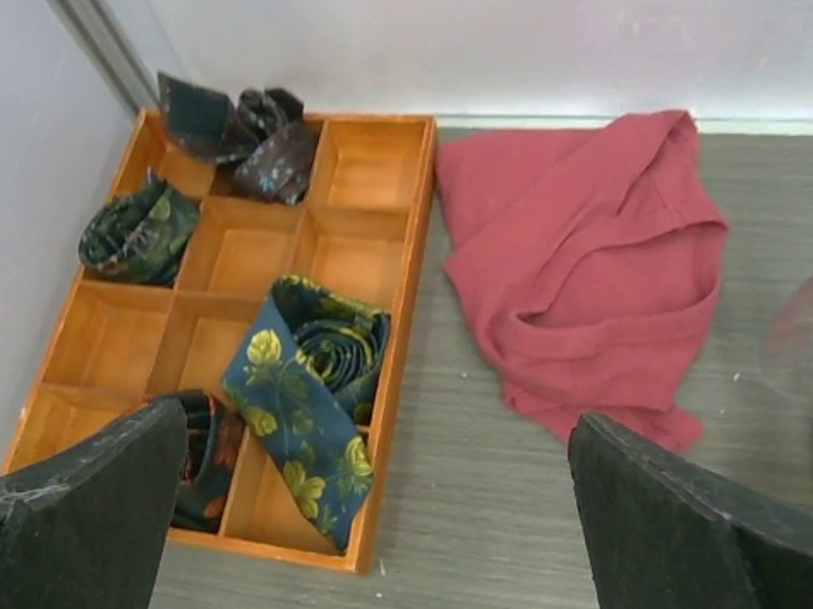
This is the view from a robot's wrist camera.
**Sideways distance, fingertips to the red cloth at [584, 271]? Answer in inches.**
5.6 inches right.

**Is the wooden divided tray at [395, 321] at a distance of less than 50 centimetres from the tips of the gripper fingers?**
Yes.

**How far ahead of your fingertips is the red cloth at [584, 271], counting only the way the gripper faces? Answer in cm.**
~26.0 centimetres.

